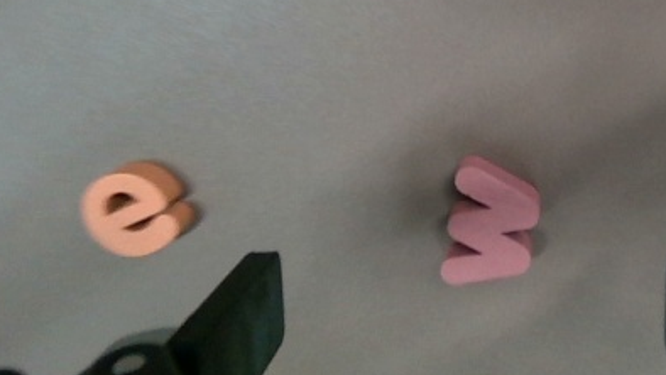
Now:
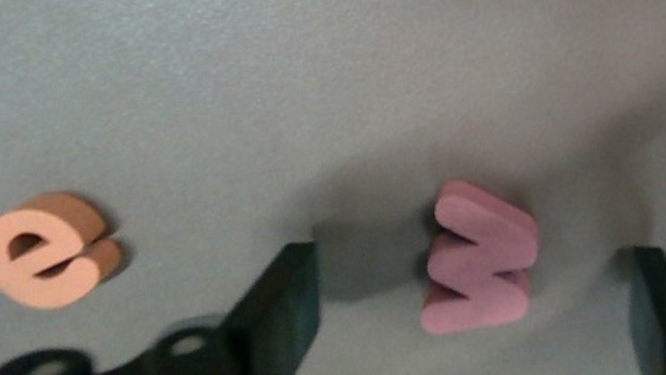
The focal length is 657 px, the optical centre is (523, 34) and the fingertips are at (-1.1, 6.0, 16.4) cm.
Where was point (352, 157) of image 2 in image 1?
[387, 136]
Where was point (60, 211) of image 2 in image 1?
[147, 176]
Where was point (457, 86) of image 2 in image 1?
[475, 78]
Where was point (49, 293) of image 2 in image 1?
[135, 243]
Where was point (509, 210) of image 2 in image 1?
[516, 181]
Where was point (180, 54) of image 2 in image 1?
[249, 48]
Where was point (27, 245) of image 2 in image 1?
[120, 203]
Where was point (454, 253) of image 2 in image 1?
[470, 216]
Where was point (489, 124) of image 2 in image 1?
[501, 109]
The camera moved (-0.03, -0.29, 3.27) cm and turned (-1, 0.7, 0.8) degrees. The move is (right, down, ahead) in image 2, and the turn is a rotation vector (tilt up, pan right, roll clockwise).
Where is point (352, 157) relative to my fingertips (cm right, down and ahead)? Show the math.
Match in image 1: (387, 136)
Lens distortion: small
Corrected for the turn = (387, 136) rotated by (1, -0.7, -0.8) degrees = (380, 126)
Disparity in y = 126 - 157 = -31 px
Pixels from centre = 126 - 34 = 92 px
Depth = (focal length · move down - pixels from centre · move ahead) / disparity = (657 · (-0.29) - 92 · 3.27) / (-31) = (-190.53 - 300.84) / (-31) = -491.37 / (-31) = 15.9 cm
Right of the camera = (x - centre x) · depth / focal length = (352 - 523) · 15.9 / 657 = -4.1 cm
Down from the camera = (y - centre y) · depth / focal length = (157 - 34) · 15.9 / 657 = 3.0 cm
Offset = (right, down, depth) - fingertips = (-4.1, 3.0, 15.9) - (-1.1, 6.0, 16.4) = (-3.0, -3.0, -0.5) cm
Is that point where the fingertips would close? no
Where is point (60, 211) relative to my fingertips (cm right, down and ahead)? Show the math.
Match in image 1: (147, 176)
Lens distortion: small
Corrected for the turn = (147, 176) rotated by (1, -0.7, -0.8) degrees = (140, 170)
Disparity in x = 140 - 60 = 80 px
Pixels from centre = 140 - 523 = -383 px
Depth = (focal length · move right - pixels from centre · move ahead) / disparity = (657 · (-0.03) - (-383) · 3.27) / 80 = (-19.71 - (-1252.41)) / 80 = 1232.7 / 80 = 15.4 cm
Right of the camera ≈ -11.0 cm
Down from the camera ≈ 4.2 cm
Offset = (right, down, depth) - fingertips = (-11.0, 4.2, 15.4) - (-1.1, 6.0, 16.4) = (-9.9, -1.8, -1.0) cm
Is that point where the fingertips would close? no
